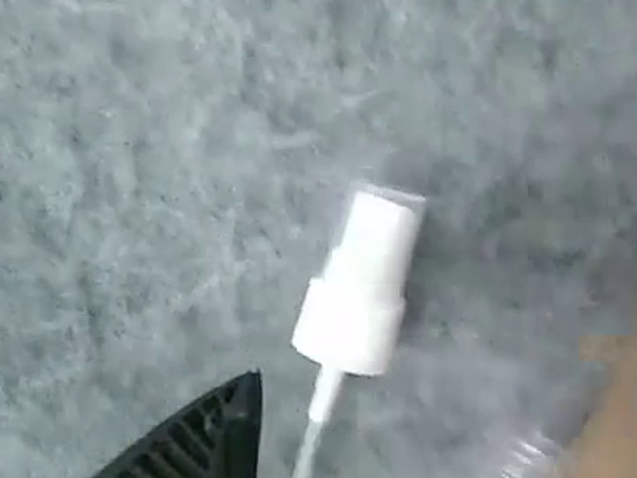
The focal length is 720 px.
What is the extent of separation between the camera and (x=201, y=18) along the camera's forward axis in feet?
0.65

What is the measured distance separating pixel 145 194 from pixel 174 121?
0.072 ft

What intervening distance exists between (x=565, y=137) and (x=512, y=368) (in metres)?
0.06

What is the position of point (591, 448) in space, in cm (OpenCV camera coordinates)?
(7.2, 5.5, 18.6)

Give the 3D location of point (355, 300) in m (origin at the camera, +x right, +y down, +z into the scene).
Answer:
(0.009, 0.016, 0.185)

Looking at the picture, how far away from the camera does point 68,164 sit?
0.680 feet

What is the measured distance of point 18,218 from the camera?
21.1 cm

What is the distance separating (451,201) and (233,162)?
6.0 cm

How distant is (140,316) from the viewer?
20.6 centimetres

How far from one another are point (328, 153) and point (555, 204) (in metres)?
0.06

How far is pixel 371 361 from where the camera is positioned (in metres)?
0.19

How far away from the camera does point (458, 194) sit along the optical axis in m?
0.19

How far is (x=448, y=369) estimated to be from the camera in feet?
0.63

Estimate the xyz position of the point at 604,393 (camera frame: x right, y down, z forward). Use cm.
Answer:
(7.7, 4.2, 19.1)

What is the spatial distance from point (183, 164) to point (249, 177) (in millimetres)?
19

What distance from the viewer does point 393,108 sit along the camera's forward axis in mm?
193

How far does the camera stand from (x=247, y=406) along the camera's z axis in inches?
4.83

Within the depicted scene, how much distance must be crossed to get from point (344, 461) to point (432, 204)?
0.246ft
